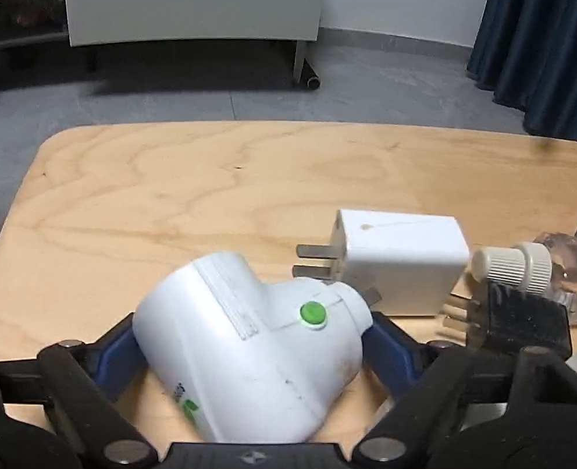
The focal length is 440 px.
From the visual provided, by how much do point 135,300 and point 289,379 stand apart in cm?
6.9

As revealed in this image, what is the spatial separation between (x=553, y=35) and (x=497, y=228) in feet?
3.681

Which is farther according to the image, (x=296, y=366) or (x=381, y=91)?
(x=381, y=91)

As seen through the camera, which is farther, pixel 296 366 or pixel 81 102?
pixel 81 102

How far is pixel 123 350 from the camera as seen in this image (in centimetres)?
11.2

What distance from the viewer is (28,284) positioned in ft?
0.466

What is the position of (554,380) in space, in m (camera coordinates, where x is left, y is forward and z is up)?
(-0.060, 0.080, -0.033)

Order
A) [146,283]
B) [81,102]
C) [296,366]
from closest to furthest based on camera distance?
[296,366]
[146,283]
[81,102]

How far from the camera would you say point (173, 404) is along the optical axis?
12.1cm

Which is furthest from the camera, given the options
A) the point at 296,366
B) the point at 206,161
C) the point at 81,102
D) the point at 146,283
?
the point at 81,102

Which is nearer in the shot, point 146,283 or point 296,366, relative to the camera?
point 296,366

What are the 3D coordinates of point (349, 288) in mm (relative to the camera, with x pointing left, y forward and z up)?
(-18, 130, -16)

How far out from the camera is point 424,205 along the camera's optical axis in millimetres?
207

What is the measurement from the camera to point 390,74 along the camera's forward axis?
115.3 cm

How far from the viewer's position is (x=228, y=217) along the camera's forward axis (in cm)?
18.3

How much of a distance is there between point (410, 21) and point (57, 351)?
137.7cm

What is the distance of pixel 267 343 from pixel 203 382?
0.75 inches

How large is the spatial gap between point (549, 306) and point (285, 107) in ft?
2.773

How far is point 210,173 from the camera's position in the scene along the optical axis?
8.03 inches

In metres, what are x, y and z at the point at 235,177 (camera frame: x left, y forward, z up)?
(0.025, 0.203, 0.027)

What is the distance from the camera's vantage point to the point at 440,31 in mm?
1235

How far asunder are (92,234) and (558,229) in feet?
0.769

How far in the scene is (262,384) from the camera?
102 millimetres
